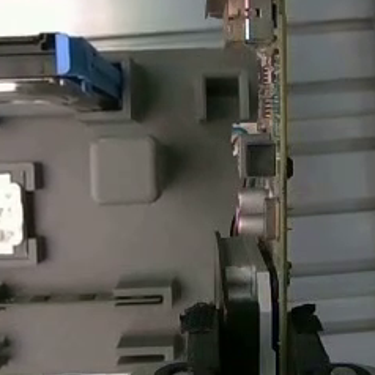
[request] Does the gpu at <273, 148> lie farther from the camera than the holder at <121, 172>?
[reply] no
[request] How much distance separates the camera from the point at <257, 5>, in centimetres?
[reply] The camera is 14.9 centimetres from the point at <257, 5>.
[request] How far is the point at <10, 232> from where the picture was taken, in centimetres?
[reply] Roughly 39.7 centimetres.
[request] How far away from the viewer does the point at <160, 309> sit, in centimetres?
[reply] The point at <160, 309> sits about 40.9 centimetres away.
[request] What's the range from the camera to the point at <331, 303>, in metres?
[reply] Roughly 0.409 metres.
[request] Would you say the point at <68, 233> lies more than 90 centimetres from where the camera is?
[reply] no
